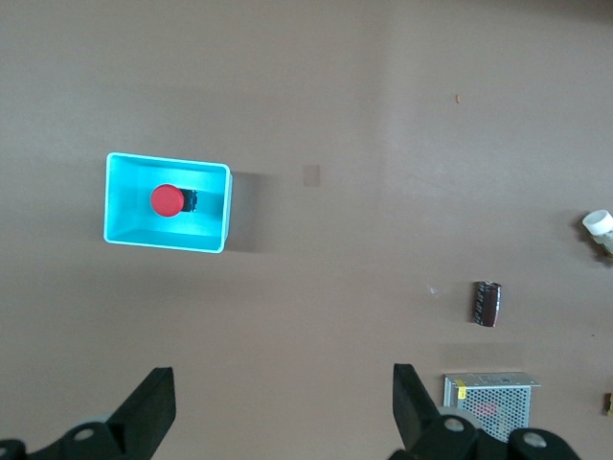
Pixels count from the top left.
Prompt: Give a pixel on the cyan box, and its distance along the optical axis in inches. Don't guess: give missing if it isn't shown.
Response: (116, 203), 18.0 in

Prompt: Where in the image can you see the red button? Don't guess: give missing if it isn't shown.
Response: (166, 199)

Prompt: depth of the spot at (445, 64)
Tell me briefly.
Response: Looks like 20.0 in.

